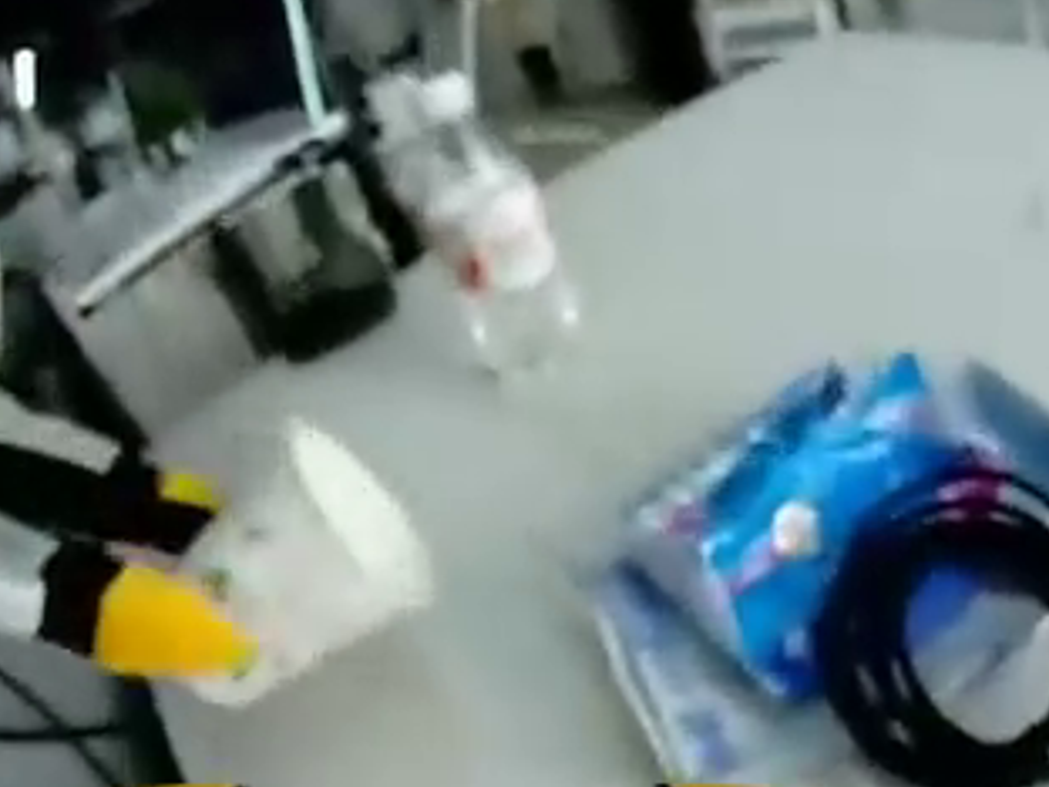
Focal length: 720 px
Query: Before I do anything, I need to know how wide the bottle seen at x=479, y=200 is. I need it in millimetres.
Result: 61 mm
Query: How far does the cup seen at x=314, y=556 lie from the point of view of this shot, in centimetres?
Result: 20.0 cm
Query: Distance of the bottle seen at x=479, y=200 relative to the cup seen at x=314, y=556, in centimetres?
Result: 21.1 cm
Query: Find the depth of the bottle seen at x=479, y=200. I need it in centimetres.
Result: 33.0 cm
